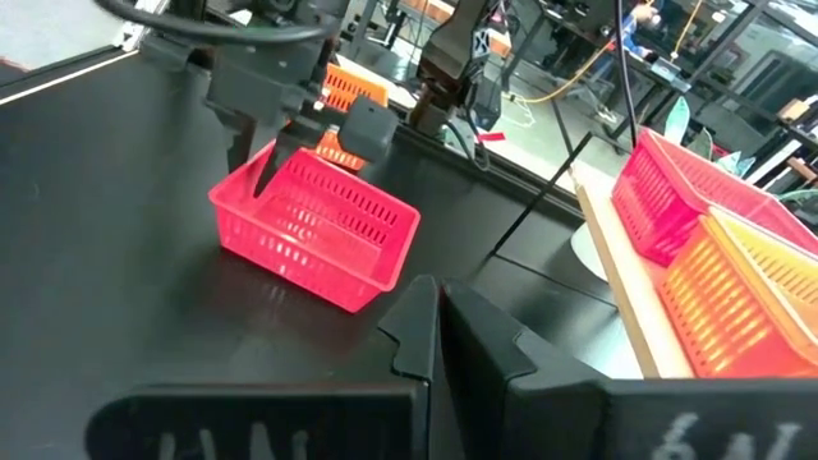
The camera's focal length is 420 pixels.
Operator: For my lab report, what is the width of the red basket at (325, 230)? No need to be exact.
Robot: 15 centimeters.
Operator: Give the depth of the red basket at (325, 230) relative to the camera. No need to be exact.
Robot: 41 centimeters.
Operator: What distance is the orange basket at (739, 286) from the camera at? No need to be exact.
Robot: 23 centimeters.
